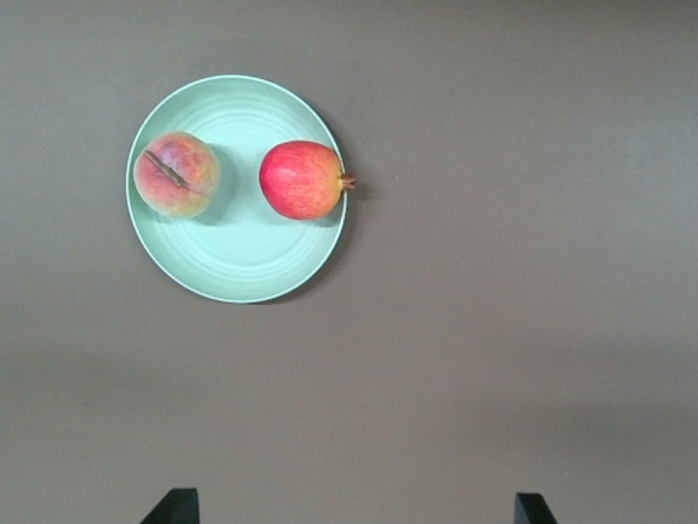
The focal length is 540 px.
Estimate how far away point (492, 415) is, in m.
0.601
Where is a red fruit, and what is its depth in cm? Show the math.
Location: (302, 180)
Edges: (272, 148), (332, 208)
Apparent size = √((332 − 272)² + (208 − 148)²) = 85 px
Actual size ≈ 7.6 cm
Depth = focal length × actual size / apparent size = 540 × 7.6 / 85 = 48.3 cm
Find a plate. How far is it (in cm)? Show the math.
Location: (237, 252)
Edges: (219, 77), (250, 301)
Apparent size = √((250 − 219)² + (301 − 77)²) = 226 px
Actual size ≈ 22.6 cm
Depth = focal length × actual size / apparent size = 540 × 22.6 / 226 = 54.0 cm
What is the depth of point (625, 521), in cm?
61.8
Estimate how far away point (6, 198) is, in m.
0.574
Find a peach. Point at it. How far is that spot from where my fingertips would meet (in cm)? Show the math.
Where the fingertips would meet: pixel (361, 502), depth ≈ 16.4 cm
Peach: pixel (176, 169), depth ≈ 50.5 cm
Ahead = object depth − fingertip depth = 50.5 − 16.4 = 34.1 cm
Right of the fingertips ≈ -19.8 cm
Down from the fingertips ≈ -19.0 cm
Distance = √(ahead² + right² + down²) = √(34.1² + (-19.8)² + (-19.0)²) = 43.8 cm
